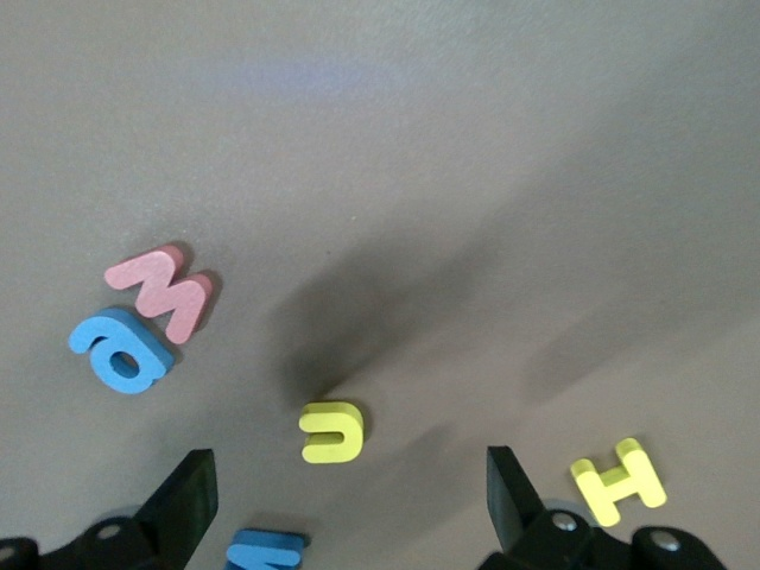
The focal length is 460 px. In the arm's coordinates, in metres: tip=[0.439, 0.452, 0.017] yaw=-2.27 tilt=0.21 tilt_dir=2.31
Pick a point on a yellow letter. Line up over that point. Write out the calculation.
Yellow letter: at (330, 431)
Where the gripper would land: (355, 430)
Offset right in the image ~ -0.011 m
Offset up in the image ~ -0.005 m
Image right, in the arm's axes = (cos(yaw), sin(yaw)) = (cos(-2.27), sin(-2.27)) = (-0.644, -0.765)
Image up, in the arm's axes = (-sin(yaw), cos(yaw)) = (0.765, -0.644)
Move = offset right * image right + offset up * image up = -0.011 * (-0.644, -0.765) + (-0.005) * (0.765, -0.644) = (0.003, 0.012) m
Target = tip + move = (0.439, 0.452) + (0.003, 0.012) = (0.442, 0.464) m
Length of the move = sqrt(0.003**2 + 0.012**2) = 0.012 m
Lined up to begin with (within 0.02 m)? 0.012 < 0.02, so yes
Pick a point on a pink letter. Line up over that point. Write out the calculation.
Pink letter: at (160, 291)
Where the gripper would land: (355, 430)
Offset right in the image ~ -0.066 m
Offset up in the image ~ 0.057 m
Image right, in the arm's axes = (cos(yaw), sin(yaw)) = (cos(-2.27), sin(-2.27)) = (-0.644, -0.765)
Image up, in the arm's axes = (-sin(yaw), cos(yaw)) = (0.765, -0.644)
Move = offset right * image right + offset up * image up = -0.066 * (-0.644, -0.765) + 0.057 * (0.765, -0.644) = (0.086, 0.014) m
Target = tip + move = (0.439, 0.452) + (0.086, 0.014) = (0.525, 0.466) m
Length of the move = sqrt(0.086**2 + 0.014**2) = 0.087 m
Lined up to begin with (within 0.02 m)? 0.087 >= 0.02, so no
